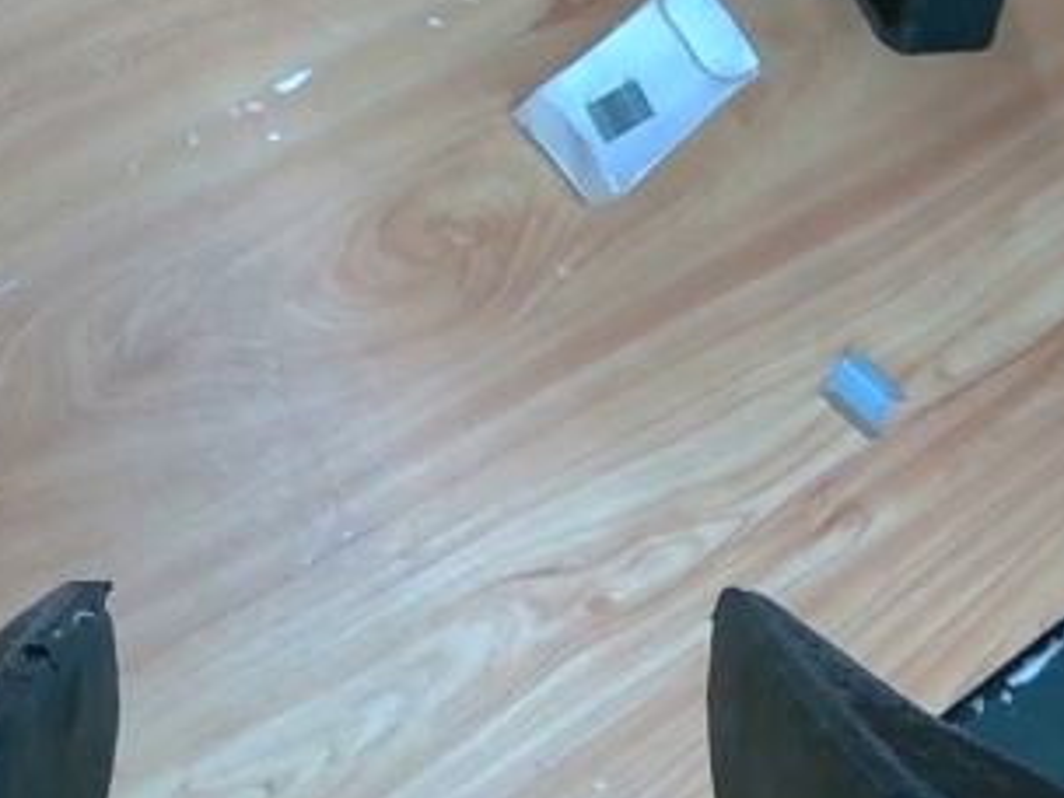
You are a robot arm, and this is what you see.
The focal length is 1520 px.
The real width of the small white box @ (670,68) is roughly 3.1 centimeters.
